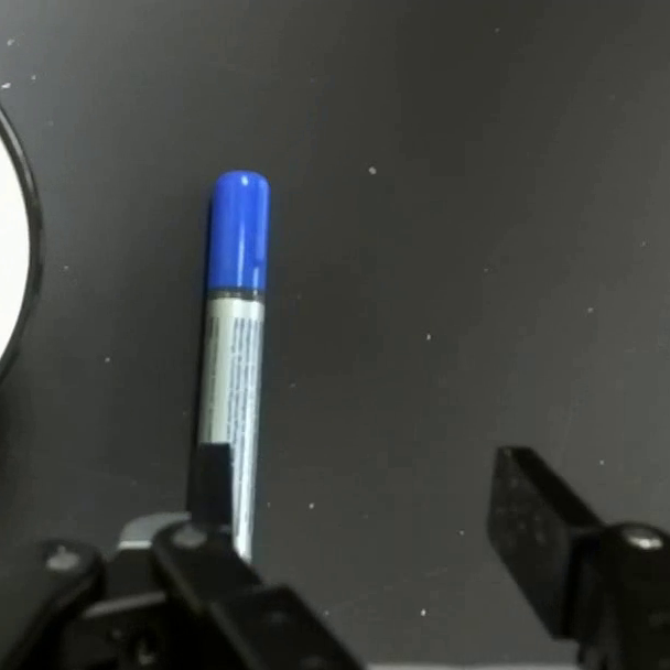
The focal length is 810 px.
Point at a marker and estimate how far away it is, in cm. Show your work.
Location: (230, 384)
Edges: (203, 363), (260, 366)
Span in the image = √((260 − 203)² + (366 − 363)²) = 57 px
True span ≈ 1.8 cm
Depth = focal length × true span / span in the image = 810 × 1.8 / 57 = 25.6 cm
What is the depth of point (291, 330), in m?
0.270
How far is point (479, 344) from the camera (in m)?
0.292
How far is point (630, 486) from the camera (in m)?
0.312
